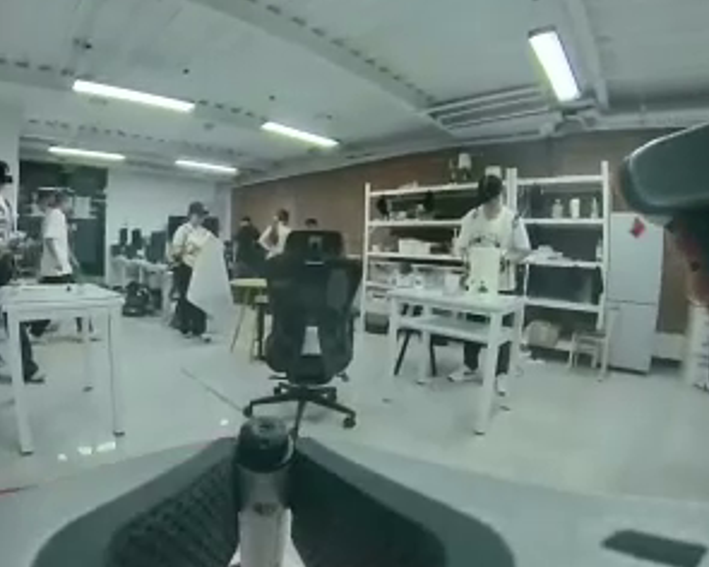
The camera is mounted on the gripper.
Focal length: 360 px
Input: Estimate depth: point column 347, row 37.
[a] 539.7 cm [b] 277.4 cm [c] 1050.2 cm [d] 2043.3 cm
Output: [b]
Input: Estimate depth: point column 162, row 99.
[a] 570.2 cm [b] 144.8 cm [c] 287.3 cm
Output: [c]
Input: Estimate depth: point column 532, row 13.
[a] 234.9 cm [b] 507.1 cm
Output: [a]
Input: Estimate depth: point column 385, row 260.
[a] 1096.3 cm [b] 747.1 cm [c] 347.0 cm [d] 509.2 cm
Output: [d]
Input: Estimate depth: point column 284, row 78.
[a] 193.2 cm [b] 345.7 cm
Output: [b]
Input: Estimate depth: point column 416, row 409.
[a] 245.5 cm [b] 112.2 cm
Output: [a]
